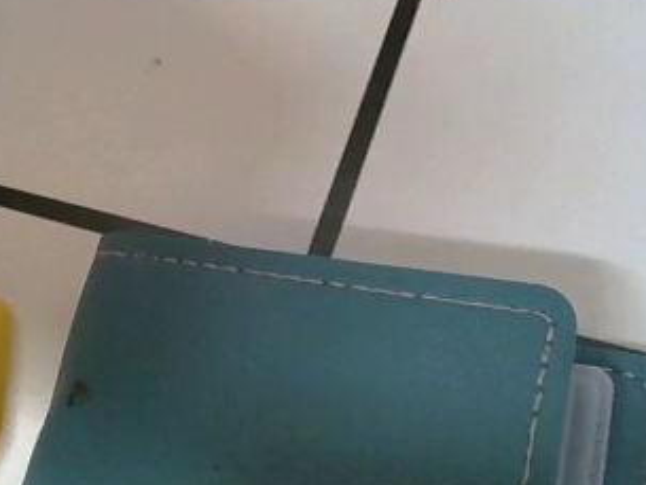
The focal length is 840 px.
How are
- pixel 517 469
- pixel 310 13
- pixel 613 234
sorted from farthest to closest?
1. pixel 310 13
2. pixel 613 234
3. pixel 517 469

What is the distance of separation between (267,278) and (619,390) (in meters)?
0.05

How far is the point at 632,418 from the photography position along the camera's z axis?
0.356ft

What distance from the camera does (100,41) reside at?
0.15 meters

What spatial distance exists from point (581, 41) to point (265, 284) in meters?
0.07

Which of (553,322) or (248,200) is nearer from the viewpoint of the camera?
(553,322)

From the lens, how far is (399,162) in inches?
5.13

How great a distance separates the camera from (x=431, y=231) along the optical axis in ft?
0.41

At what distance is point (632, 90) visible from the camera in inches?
5.07

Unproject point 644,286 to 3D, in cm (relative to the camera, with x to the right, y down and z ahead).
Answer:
(4.3, 0.6, 11.7)

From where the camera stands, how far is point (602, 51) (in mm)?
132

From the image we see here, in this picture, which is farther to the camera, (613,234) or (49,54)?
(49,54)

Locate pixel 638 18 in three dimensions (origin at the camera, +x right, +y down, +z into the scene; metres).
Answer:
(0.047, -0.033, 0.133)

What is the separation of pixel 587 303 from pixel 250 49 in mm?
68

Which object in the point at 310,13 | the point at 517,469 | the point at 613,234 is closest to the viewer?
the point at 517,469

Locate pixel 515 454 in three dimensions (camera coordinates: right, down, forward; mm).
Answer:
(20, 23, 91)

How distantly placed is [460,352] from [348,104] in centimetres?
5.4

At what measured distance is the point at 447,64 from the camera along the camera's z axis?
0.14 meters

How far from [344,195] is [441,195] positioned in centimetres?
1.4

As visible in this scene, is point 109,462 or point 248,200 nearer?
point 109,462

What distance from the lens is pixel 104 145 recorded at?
0.461 ft

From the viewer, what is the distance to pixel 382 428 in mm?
94

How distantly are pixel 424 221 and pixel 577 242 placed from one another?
2.1cm
